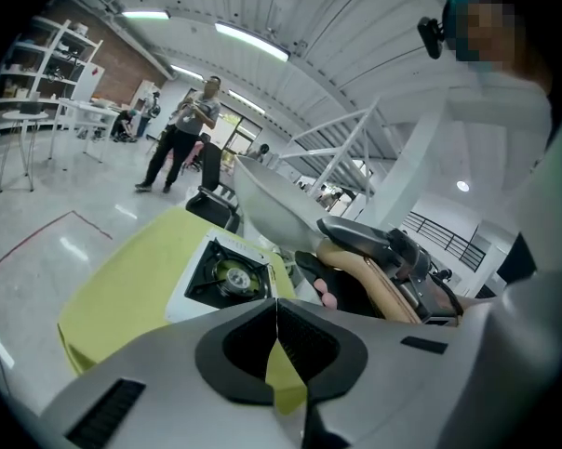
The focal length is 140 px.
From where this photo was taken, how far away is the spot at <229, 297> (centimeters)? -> ~28 centimeters
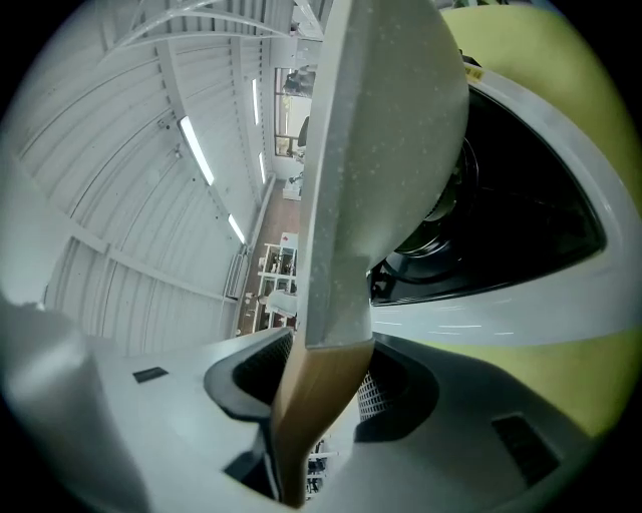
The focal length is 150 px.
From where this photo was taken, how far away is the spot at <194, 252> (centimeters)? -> ~244 centimeters
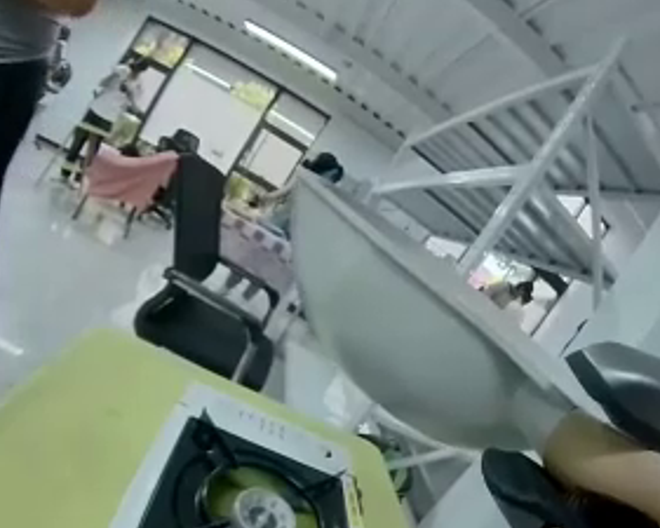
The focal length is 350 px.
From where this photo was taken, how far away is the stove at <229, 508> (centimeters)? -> ~29 centimeters
